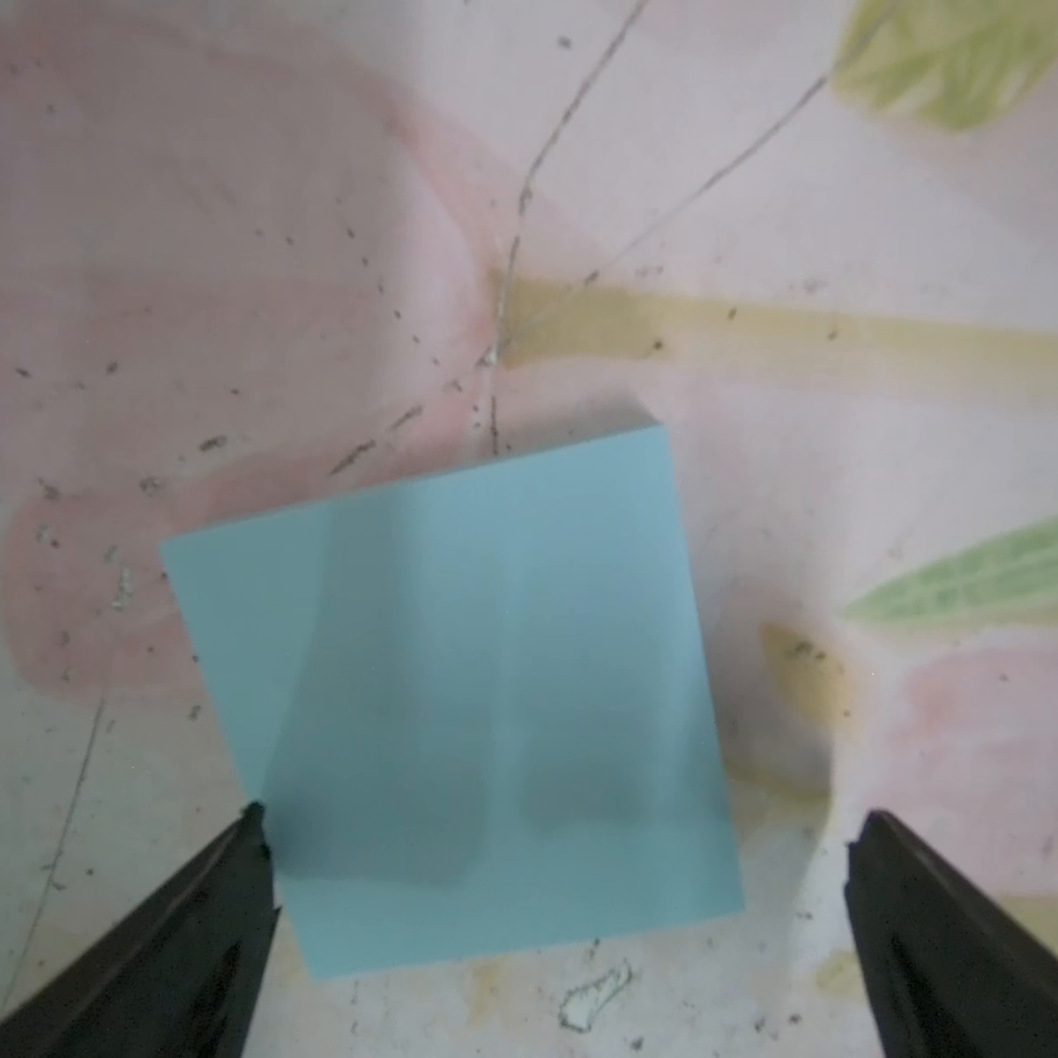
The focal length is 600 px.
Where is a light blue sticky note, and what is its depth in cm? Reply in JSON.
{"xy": [448, 644], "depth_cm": 9.0}
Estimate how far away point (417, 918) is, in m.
0.101
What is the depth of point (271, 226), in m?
0.089
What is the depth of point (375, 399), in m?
0.093
